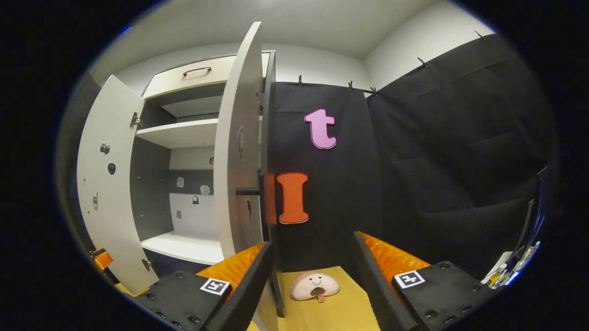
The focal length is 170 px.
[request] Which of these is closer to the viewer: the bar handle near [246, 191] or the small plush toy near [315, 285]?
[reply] I'd say the bar handle.
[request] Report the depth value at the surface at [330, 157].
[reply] That's 98.4 centimeters.
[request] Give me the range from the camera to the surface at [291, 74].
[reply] It's roughly 154.1 centimeters from the lens.
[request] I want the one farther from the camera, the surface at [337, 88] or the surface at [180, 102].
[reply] The surface at [337, 88] is the more distant one.
